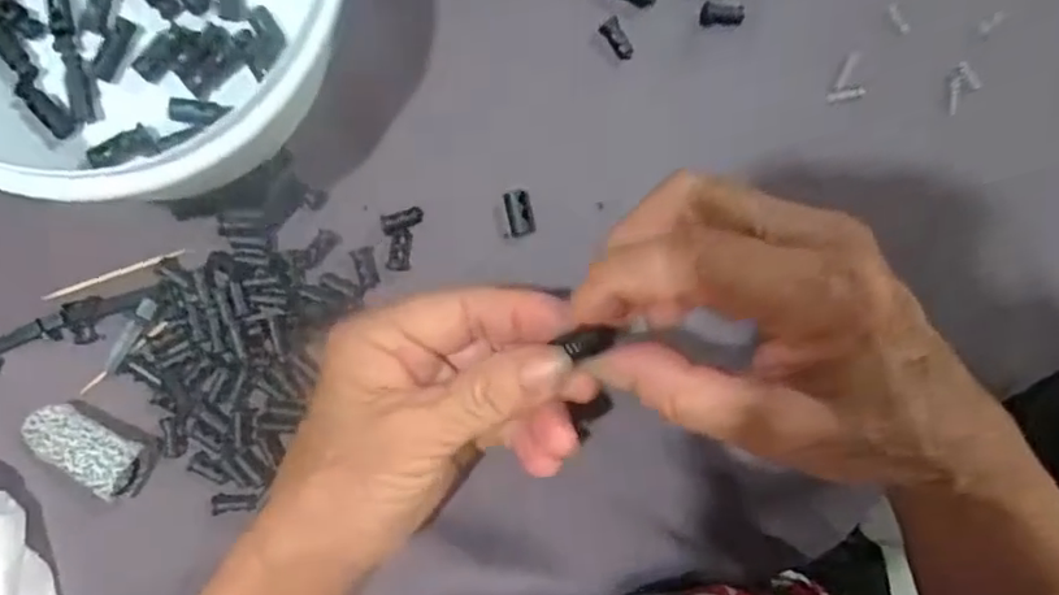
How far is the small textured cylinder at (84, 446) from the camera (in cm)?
28.9
